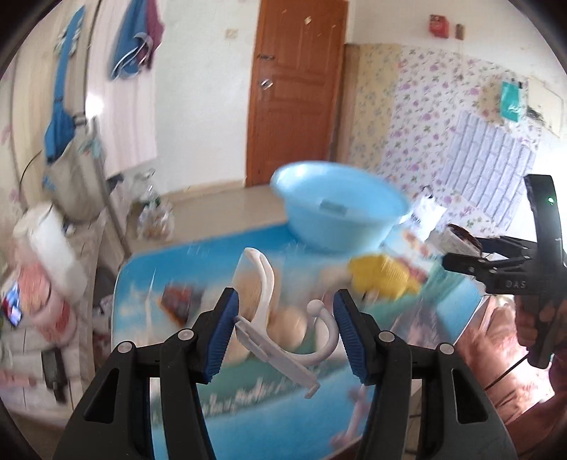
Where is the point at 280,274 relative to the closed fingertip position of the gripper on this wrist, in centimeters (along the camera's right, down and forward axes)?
(-0.6, 1.5, 15.3)

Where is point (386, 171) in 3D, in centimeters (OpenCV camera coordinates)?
(86.0, -55.5, 165.3)

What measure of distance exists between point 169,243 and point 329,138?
5.584 feet

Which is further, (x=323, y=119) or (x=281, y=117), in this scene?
(x=323, y=119)

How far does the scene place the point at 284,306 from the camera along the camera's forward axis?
0.259 metres

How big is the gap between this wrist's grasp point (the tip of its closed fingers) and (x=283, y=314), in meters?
0.080

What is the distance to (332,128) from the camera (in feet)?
6.265

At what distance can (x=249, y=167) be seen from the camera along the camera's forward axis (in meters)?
1.713

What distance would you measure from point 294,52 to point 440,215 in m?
1.638

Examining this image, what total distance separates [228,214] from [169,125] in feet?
2.499

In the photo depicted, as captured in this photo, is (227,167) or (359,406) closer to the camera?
(359,406)

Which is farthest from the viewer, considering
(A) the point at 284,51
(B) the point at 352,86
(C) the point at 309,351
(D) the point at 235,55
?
(B) the point at 352,86

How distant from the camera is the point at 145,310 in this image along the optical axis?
22.5 cm

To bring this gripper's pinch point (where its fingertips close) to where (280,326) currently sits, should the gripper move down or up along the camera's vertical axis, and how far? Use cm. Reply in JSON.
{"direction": "down", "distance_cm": 4.8}

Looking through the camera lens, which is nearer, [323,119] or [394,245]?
[394,245]

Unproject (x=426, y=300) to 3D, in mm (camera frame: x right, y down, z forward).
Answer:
(218, 98, 273)

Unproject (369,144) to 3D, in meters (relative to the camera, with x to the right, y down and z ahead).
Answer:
(0.753, -0.816, 1.708)

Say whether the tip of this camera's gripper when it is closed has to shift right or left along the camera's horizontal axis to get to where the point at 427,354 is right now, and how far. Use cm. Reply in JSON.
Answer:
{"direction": "right", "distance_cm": 5.5}

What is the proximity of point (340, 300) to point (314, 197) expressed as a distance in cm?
36.7

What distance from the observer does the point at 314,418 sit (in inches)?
5.75

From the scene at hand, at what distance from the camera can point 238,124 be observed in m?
1.450

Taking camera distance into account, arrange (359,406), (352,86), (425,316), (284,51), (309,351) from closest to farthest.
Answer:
(359,406), (309,351), (425,316), (284,51), (352,86)

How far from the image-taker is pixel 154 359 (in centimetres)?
6.0

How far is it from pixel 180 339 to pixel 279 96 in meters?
1.804

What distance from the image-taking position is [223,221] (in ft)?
4.480

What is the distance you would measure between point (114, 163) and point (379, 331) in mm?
987

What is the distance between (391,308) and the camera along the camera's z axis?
0.262m
